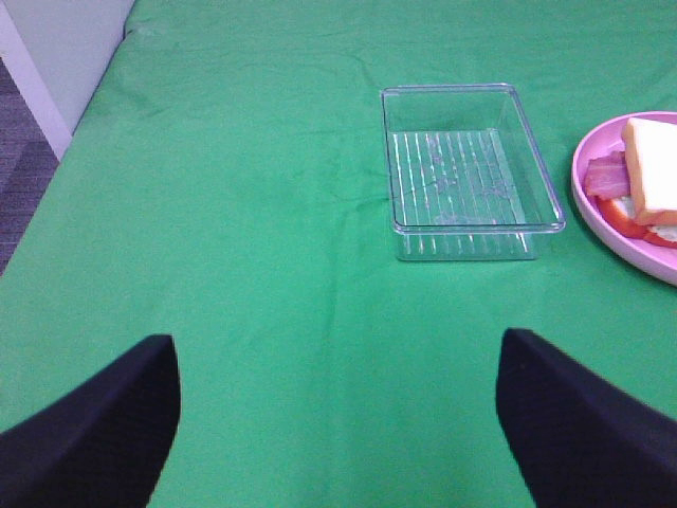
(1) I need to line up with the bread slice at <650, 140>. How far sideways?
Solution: 27.8 cm to the right
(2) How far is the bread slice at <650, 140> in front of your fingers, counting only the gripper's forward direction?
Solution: 35.1 cm
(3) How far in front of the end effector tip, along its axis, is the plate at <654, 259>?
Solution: 26.5 cm
